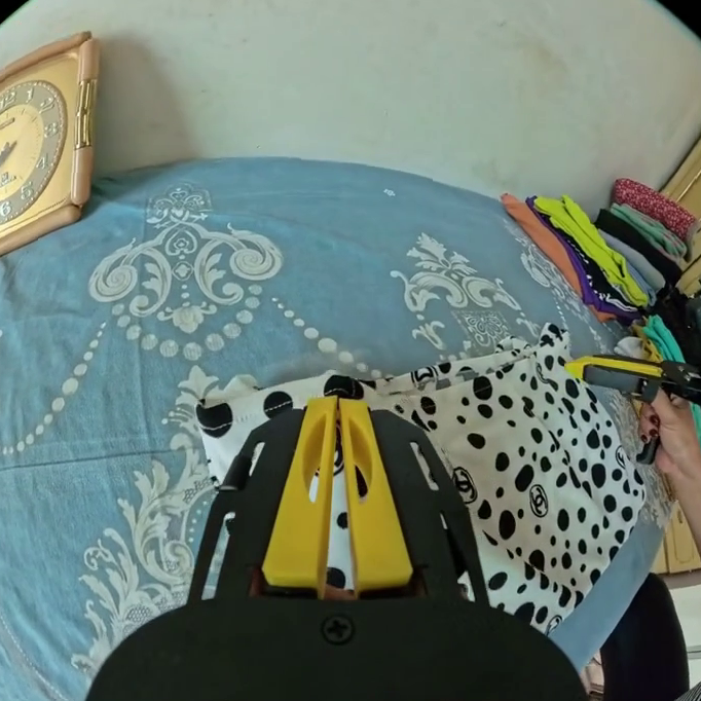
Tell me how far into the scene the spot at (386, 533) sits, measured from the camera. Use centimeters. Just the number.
6.3
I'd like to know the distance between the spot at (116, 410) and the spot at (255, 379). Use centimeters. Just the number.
16.6
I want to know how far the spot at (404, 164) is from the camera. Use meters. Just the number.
0.787
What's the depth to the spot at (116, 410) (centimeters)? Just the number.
25.2
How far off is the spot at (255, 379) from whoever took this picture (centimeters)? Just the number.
32.0
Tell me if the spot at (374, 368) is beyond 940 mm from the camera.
No.
